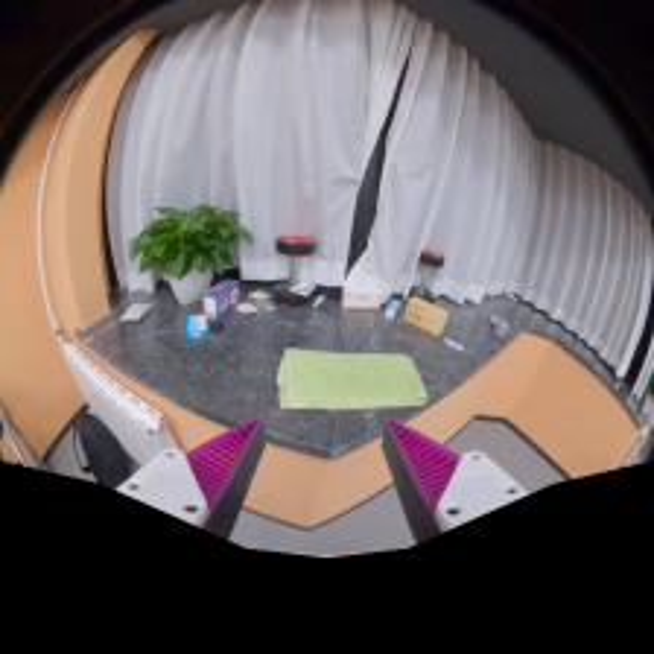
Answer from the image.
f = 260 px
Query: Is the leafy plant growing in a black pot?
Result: No, the pot is white.
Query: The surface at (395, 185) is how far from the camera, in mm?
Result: about 869 millimetres
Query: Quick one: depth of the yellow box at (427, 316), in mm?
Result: about 983 millimetres
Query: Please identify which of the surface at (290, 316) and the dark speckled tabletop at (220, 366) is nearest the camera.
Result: the dark speckled tabletop at (220, 366)
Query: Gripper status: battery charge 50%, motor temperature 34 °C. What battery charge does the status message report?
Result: The reported battery charge is 50%.
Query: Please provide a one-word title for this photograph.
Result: Tabletop
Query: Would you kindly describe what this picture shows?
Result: A wide-angle view shows two gripper fingers with magenta ridged pads before a dark tabletop holding a folded green cloth, a potted plant and several small boxes, with pale curtains behind.
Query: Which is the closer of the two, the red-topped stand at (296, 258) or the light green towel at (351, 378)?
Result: the light green towel
